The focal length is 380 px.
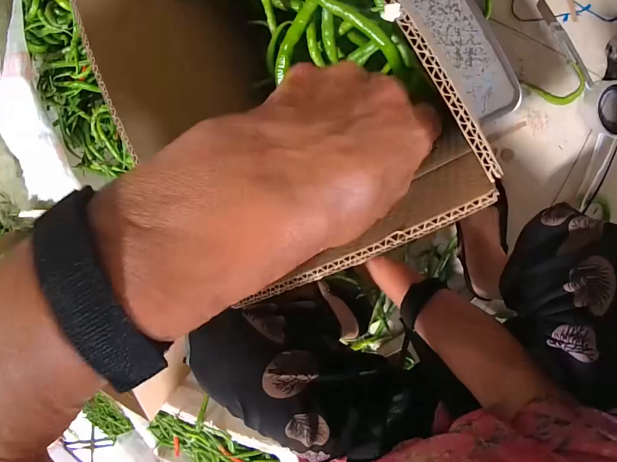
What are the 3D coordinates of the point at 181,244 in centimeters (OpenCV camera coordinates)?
(-3.6, 0.4, 10.3)

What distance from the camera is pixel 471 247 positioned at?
53.0 cm

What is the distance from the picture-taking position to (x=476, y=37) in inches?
15.38

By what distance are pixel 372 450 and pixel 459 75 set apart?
46.5cm

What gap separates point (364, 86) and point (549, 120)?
0.478 meters

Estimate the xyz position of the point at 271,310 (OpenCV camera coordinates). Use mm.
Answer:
(-37, 78, 362)

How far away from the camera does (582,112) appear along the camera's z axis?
0.438m

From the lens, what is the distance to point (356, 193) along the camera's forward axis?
0.130 metres

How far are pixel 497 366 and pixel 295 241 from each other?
26.8 cm

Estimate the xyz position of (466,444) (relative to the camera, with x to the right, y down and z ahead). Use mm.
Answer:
(106, 163, 226)

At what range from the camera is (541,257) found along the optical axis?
0.317m

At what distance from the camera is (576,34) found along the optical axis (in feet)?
1.287

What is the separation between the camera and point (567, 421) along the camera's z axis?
196 mm

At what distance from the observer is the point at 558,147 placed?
0.478 meters

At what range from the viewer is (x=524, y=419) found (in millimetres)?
223
